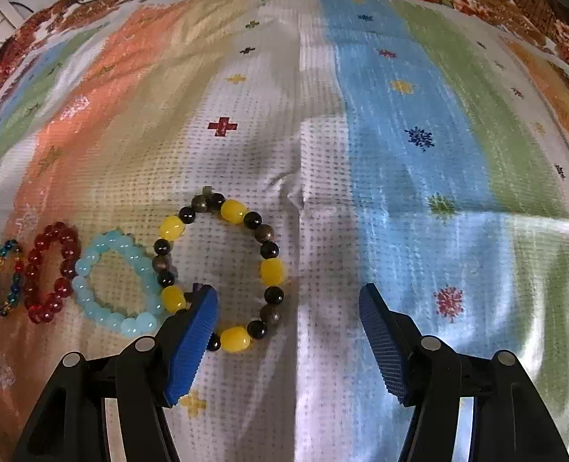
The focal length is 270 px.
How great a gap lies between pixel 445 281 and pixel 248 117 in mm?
166

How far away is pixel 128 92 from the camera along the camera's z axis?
8.41 inches

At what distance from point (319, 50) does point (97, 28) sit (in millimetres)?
451

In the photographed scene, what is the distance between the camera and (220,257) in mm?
144

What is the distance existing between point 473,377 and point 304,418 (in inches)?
3.28

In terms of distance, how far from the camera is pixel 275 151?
0.164 metres

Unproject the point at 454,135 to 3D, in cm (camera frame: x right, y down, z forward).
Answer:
(13.3, -7.4, 17.6)

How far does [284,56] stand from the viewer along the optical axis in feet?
0.694

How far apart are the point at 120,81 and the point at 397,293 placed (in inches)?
12.62

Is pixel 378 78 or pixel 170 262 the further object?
pixel 378 78

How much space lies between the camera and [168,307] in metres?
0.130

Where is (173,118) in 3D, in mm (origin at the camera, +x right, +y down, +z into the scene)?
(-87, -86, 187)

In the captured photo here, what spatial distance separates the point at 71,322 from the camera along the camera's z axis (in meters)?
0.131

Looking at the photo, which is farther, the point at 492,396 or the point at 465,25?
the point at 465,25

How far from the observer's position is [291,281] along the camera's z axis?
138mm

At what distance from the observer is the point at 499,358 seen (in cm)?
6.0

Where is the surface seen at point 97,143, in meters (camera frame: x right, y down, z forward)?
(-0.161, -0.073, 0.187)

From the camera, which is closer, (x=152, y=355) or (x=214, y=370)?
(x=152, y=355)

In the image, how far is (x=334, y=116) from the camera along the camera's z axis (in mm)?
173

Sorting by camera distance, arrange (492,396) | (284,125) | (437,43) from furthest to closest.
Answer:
(437,43)
(284,125)
(492,396)

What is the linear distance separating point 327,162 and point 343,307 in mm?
85

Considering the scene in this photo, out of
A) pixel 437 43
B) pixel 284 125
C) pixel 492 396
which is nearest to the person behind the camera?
pixel 492 396

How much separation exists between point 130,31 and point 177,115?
0.258 m
